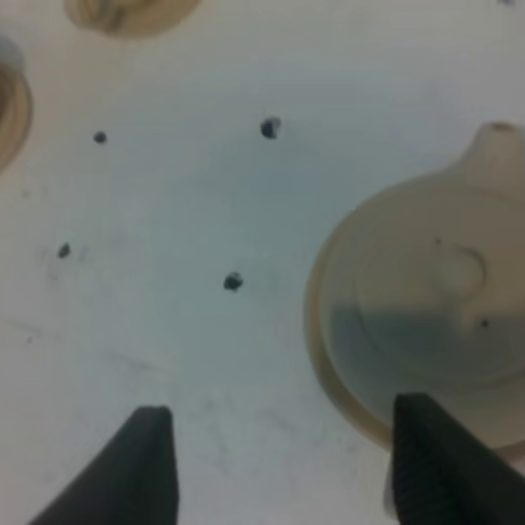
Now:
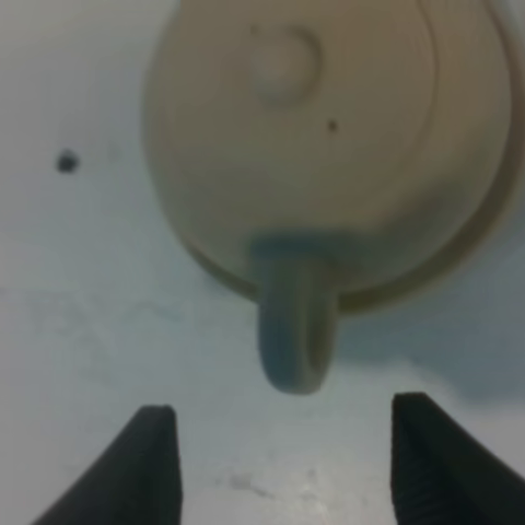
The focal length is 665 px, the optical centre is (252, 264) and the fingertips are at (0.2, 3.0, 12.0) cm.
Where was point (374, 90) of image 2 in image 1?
[521, 307]
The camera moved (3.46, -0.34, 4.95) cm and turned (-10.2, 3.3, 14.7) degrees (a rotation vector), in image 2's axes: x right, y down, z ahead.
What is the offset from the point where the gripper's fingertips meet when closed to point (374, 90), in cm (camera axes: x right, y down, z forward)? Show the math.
Same point in image 1: (521, 307)
Lens distortion: small
Without the rotation = (521, 307) rotated by (10.2, -3.3, -14.7) degrees = (468, 125)
Parallax in x = 468 − 374 = 94 px
Pixels from centre = 468 − 252 = 216 px
Depth = (focal length × move right − pixels from centre × move ahead) ÷ parallax = (665 × 3.46 − 216 × 4.95) ÷ 94 = (2300.9 − 1069.2) ÷ 94 = 1231.7 ÷ 94 = 13.1 cm
Right of the camera = (x − centre x) × depth ÷ focal length = (374 − 252) × 13.1 ÷ 665 = 2.4 cm
Down from the camera = (y − centre y) × depth ÷ focal length = (90 − 264) × 13.1 ÷ 665 = -3.4 cm
From the fingertips = (right, down, depth) − fingertips = (2.4, -3.4, 13.1) − (0.2, 3.0, 12.0) = (2.2, -6.4, 1.1) cm
Between the fingers? no
